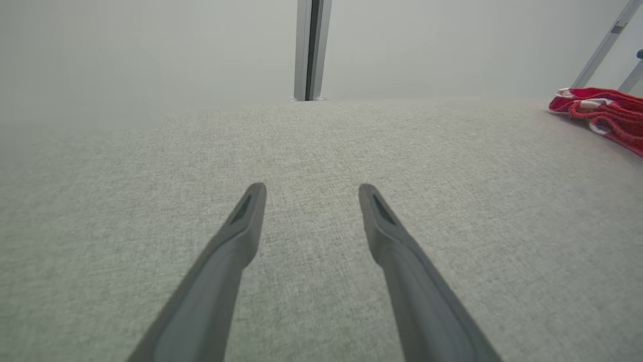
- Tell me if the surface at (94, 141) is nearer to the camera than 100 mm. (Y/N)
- N
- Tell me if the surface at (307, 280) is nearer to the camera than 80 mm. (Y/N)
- N
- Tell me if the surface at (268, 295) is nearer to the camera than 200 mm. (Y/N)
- Y
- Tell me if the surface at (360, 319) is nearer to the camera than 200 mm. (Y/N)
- Y
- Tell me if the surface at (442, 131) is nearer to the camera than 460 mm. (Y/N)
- Y
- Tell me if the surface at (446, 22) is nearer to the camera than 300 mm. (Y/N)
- N
